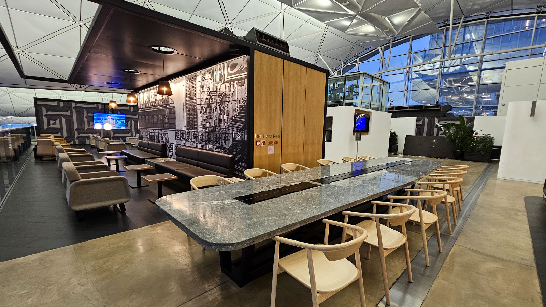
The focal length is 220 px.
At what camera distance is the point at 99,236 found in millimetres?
2918

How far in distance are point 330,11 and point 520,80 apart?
31.7 ft

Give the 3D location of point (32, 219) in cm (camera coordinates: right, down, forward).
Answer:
(-361, 100, 338)

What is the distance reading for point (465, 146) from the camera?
401 inches

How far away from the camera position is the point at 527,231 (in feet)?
10.8

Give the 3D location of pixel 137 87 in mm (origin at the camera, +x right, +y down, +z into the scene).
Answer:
(-5716, -2797, 9477)

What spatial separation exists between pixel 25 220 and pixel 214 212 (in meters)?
3.66

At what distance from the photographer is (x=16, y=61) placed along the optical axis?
6832 mm

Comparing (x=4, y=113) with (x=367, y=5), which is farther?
(x=4, y=113)

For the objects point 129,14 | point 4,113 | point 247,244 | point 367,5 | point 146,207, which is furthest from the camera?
point 4,113

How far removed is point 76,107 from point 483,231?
787 inches

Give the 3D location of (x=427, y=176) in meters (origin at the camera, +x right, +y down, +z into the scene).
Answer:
(2.78, 0.41, 4.04)

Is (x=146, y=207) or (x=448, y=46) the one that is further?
(x=448, y=46)

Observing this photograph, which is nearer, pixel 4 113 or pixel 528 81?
pixel 528 81

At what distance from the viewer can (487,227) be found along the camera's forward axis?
3.38 m

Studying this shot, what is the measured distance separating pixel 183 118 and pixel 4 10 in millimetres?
6248

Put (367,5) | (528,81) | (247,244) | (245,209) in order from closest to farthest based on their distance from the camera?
(247,244) < (245,209) < (367,5) < (528,81)

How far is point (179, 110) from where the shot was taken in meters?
6.97

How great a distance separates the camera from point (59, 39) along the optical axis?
815cm

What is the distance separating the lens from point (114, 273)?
85.0 inches

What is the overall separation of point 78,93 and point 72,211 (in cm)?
1787

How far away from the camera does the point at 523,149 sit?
632 cm

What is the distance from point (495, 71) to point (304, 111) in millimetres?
14649
